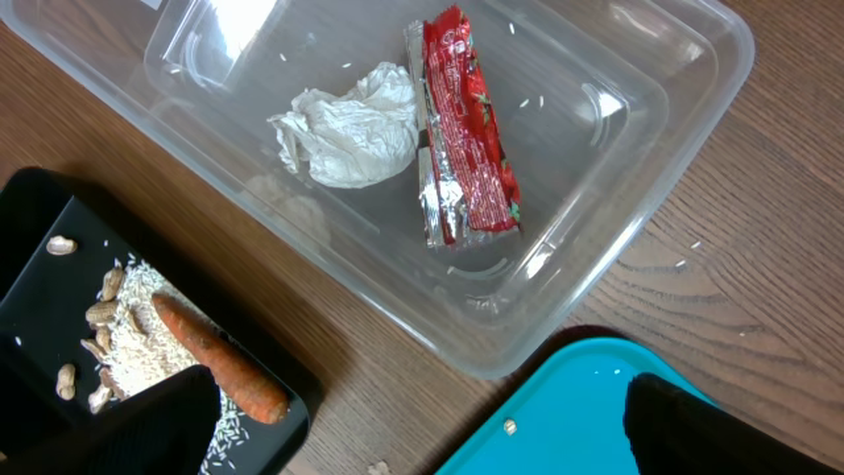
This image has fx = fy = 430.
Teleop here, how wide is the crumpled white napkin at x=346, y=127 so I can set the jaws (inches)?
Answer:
2.2
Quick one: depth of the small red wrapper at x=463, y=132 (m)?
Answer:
0.238
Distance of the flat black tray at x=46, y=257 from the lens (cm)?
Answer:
33.1
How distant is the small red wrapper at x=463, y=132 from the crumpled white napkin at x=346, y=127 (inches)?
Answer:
2.7
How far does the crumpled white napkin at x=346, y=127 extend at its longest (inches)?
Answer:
3.4
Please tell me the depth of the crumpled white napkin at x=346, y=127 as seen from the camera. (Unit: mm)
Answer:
247
